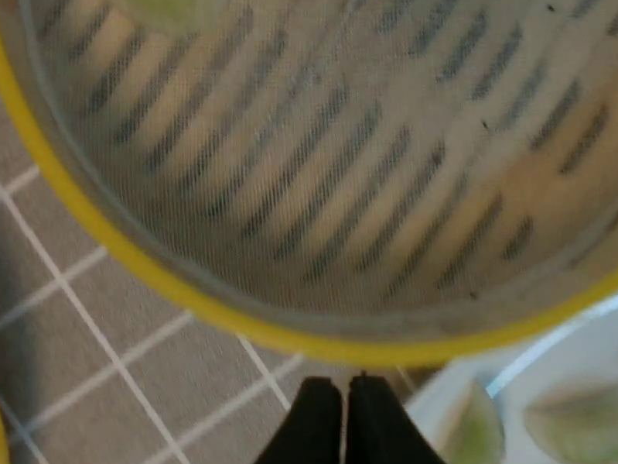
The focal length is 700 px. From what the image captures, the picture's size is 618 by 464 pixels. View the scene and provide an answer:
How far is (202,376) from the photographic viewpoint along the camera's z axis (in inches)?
11.13

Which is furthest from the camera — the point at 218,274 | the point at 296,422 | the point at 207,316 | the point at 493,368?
the point at 493,368

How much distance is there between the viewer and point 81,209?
215 millimetres

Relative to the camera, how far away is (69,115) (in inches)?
9.80

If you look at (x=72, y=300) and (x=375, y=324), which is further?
(x=72, y=300)

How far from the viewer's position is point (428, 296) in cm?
25.3

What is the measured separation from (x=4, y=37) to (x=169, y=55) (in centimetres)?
5.6

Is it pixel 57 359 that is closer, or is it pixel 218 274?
pixel 218 274

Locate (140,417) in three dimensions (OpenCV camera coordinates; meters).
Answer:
(-0.068, 0.075, 0.283)

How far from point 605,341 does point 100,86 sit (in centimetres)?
21.7

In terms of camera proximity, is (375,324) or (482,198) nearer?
(375,324)

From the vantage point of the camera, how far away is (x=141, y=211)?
248 millimetres

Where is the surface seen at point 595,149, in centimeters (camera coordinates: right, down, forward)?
(10.6, -3.0, 25.7)

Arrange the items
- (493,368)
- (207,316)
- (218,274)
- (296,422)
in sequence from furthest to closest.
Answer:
(493,368) → (218,274) → (207,316) → (296,422)

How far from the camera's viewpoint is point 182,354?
283 mm

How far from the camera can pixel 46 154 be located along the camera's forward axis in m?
0.213

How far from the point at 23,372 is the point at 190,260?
9.4cm

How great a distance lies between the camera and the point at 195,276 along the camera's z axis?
0.236m

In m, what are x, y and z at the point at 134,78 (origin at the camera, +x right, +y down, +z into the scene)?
(-0.062, -0.054, 0.253)

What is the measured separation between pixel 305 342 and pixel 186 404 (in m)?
0.088

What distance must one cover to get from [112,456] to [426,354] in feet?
0.474

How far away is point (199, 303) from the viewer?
0.713 ft
